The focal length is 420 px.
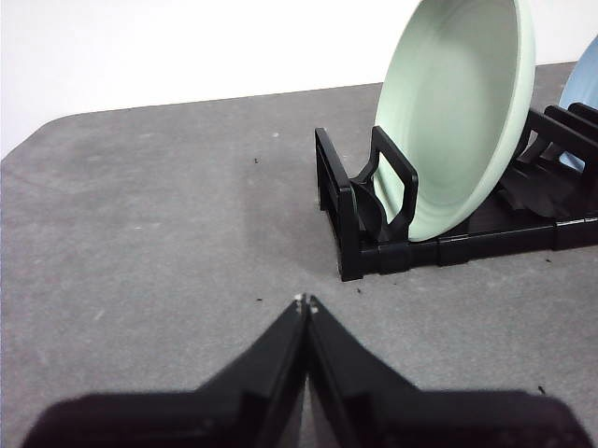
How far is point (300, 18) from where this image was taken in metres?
0.69

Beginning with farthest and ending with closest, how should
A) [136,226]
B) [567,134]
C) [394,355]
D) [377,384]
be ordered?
[136,226] > [567,134] > [394,355] > [377,384]

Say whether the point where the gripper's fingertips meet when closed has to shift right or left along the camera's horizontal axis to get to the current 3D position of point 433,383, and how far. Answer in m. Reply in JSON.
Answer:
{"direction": "right", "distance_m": 0.070}

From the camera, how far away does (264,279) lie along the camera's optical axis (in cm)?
32.5

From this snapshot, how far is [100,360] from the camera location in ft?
0.88

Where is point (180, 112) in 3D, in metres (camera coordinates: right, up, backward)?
(-0.201, 0.181, -0.684)

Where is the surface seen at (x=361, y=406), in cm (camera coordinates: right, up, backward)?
(0.8, -2.6, -6.1)

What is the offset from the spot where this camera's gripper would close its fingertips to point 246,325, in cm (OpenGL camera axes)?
(-4.1, -3.8, -16.4)

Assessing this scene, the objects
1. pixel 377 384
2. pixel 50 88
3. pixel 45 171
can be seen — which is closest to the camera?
pixel 377 384

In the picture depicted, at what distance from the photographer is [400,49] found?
0.38 meters

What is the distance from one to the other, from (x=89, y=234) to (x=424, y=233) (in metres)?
0.30

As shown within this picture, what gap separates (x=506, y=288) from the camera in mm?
298

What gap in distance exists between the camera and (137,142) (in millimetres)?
583

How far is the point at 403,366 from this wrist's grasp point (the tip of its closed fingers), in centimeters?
14.9

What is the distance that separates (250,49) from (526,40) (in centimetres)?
55.8

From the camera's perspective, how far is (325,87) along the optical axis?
29.74 inches

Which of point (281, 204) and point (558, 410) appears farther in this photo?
point (281, 204)

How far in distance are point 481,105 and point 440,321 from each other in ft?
0.49

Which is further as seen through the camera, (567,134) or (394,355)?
(567,134)

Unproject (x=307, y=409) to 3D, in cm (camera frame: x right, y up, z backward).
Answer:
(0.1, -10.1, -23.2)

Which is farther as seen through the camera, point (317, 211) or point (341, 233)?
point (317, 211)

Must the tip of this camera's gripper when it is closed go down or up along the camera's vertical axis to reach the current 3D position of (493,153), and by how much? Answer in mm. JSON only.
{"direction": "up", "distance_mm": 71}

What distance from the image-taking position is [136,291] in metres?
0.32

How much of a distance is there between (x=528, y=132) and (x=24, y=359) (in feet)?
1.42

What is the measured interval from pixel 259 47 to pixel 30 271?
0.51 m

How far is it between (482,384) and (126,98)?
690 millimetres

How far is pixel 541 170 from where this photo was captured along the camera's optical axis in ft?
1.27
